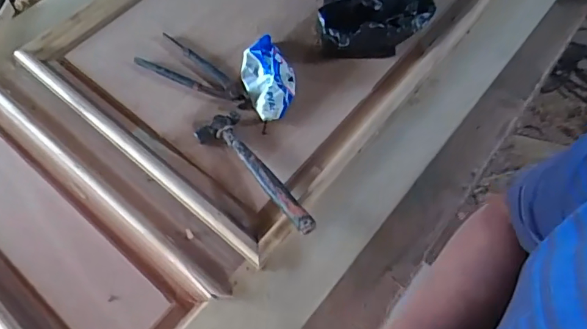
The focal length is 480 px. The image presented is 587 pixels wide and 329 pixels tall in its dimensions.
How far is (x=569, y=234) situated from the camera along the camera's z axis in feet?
1.072

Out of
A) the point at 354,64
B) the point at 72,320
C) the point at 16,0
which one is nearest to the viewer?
the point at 72,320

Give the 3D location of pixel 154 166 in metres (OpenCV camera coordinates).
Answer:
(-0.217, 0.002, 0.725)

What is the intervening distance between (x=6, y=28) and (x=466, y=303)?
2.967ft

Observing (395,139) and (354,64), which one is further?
(354,64)

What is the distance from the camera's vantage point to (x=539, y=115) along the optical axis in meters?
1.973

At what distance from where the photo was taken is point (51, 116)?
76.0cm

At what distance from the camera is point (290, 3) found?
2.957ft

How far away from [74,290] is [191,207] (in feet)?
0.634

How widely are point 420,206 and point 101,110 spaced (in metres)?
0.554

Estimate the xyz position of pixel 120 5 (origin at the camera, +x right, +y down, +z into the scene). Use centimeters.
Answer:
(-35.7, -32.8, 93.7)

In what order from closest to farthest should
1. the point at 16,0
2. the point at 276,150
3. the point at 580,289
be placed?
the point at 580,289, the point at 276,150, the point at 16,0

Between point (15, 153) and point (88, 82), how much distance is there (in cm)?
17.0

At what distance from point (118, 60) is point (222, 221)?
1.234 ft

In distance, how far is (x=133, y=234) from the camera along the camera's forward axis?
675mm

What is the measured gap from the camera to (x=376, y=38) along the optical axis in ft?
2.688

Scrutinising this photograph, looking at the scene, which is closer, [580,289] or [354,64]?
[580,289]

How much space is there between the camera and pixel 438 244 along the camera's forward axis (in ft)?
2.582

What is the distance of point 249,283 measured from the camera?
649 mm

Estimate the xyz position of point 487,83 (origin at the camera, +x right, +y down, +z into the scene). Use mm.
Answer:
(354, -151, 900)

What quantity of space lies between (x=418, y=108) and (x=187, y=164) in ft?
1.296

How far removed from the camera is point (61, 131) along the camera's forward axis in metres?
0.745

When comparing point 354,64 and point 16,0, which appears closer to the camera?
point 354,64
